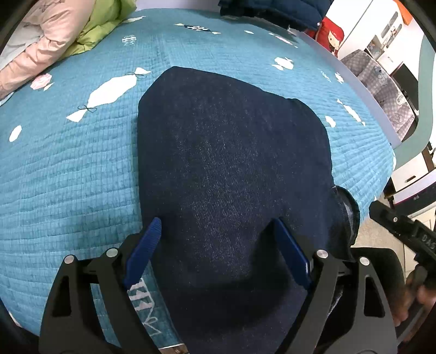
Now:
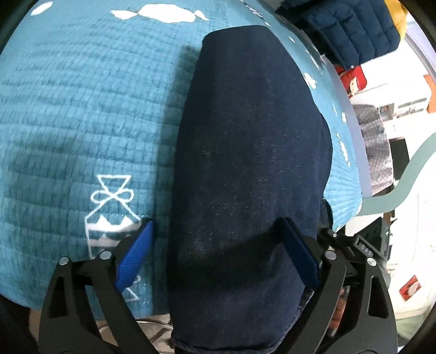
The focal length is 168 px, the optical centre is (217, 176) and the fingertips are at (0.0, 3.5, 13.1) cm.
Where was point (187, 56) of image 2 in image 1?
[138, 128]
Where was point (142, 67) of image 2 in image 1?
[105, 162]
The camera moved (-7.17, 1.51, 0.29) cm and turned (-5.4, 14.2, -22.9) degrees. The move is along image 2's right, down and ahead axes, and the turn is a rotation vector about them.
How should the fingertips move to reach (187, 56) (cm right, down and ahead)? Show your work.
Match in image 1: (138, 128)
Lens distortion: significant, but it mostly cancels in the depth
With the camera's turn undone = (138, 128) rotated by (5.4, -14.2, 22.9) degrees = (111, 60)
Parallax in x = 111 − 187 = -76 px
Pixels from centre = 111 − 217 = -106 px
Depth = (focal length × move right − pixels from centre × move ahead) / parallax = (168 × (-7.17) − (-106) × 0.29) / (-76) = (-1204.56 − (-30.74)) / (-76) = -1173.82 / (-76) = 15.4 cm
Right of the camera ≈ -3.4 cm
Down from the camera ≈ -13.7 cm
From the fingertips = (right, down, depth) − fingertips = (-3.4, -13.7, 15.4) − (0.0, 3.5, 13.1) = (-3.4, -17.2, 2.3) cm
Is that point where the fingertips would close? no
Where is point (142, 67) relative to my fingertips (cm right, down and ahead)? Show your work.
Match in image 1: (105, 162)
Lens distortion: too large to triangulate
Depth by eye ≈ 11.6 cm
Right of the camera ≈ -6.8 cm
Down from the camera ≈ -9.8 cm
From the fingertips = (right, down, depth) − fingertips = (-6.8, -9.8, 11.6) − (0.0, 3.5, 13.1) = (-6.8, -13.3, -1.5) cm
Is that point where the fingertips would close? no
